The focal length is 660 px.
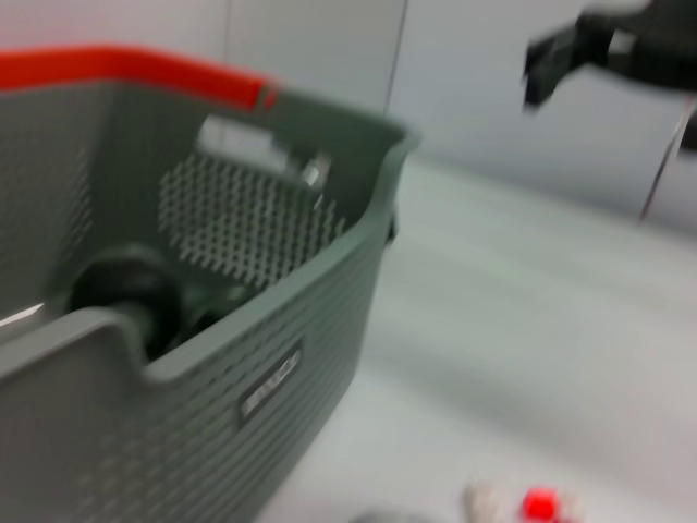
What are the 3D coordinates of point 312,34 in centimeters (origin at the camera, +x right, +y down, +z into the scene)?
(-3.3, -26.3, 75.6)

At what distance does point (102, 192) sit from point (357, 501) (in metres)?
0.303

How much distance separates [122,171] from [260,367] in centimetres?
28.3

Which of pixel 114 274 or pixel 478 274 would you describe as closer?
pixel 114 274

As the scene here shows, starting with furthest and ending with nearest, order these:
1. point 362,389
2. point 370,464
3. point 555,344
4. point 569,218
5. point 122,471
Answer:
1. point 569,218
2. point 555,344
3. point 362,389
4. point 370,464
5. point 122,471

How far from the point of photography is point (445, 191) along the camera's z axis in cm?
88.5

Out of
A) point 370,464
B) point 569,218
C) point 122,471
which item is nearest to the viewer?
point 122,471

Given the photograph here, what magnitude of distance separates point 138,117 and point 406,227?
349 mm

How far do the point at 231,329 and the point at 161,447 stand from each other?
0.049 metres

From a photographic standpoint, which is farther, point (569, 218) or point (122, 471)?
point (569, 218)

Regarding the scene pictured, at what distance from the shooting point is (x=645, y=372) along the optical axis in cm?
55.9

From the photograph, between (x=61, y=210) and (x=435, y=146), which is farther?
(x=435, y=146)

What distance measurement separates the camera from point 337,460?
1.346ft

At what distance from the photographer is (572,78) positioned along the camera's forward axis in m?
0.886

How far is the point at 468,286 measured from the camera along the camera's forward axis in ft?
2.127

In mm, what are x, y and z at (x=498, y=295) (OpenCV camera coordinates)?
(151, 29, 639)

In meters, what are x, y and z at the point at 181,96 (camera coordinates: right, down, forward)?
(-0.117, -0.124, 0.488)

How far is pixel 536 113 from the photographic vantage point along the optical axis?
0.919 m

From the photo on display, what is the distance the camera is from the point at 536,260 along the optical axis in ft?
2.390

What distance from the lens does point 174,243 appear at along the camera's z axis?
0.535 m

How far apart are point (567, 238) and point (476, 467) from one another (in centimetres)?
45.3

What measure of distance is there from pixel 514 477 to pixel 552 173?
2.006 feet

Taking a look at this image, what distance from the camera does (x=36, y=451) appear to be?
0.189 m
